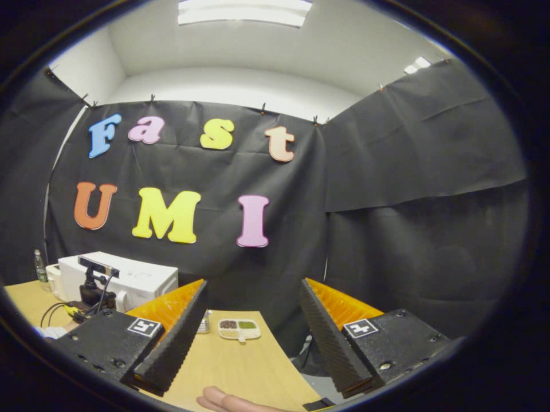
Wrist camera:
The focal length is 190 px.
Operator: I need to know if the surface at [256, 137] is closer than 50 centimetres to the camera.
Options: Yes | No
Robot: No
Operator: Estimate the camera's range to the surface at [319, 163].
Options: 314.7 centimetres | 194.3 centimetres | 120.0 centimetres
Robot: 120.0 centimetres
Operator: Depth estimate for the surface at [191, 175], please.
Options: 161.8 centimetres | 94.3 centimetres | 277.8 centimetres | 476.8 centimetres
Robot: 94.3 centimetres
Operator: Need depth of the surface at [283, 337] from the camera.
Options: 194.9 centimetres | 93.4 centimetres
Robot: 93.4 centimetres
Operator: does the surface at [309, 82] sit further than 74 centimetres away from the lens
Options: Yes | No
Robot: Yes
Operator: Estimate the real-world distance between the surface at [220, 128] and the surface at [208, 187].
Options: 178.1 centimetres | 90.0 centimetres | 45.5 centimetres | 352.3 centimetres
Robot: 45.5 centimetres
Operator: What's the straight distance from the surface at [191, 175] over to the surface at [283, 337]?
Options: 241.3 centimetres | 130.7 centimetres | 445.6 centimetres | 70.8 centimetres
Robot: 130.7 centimetres
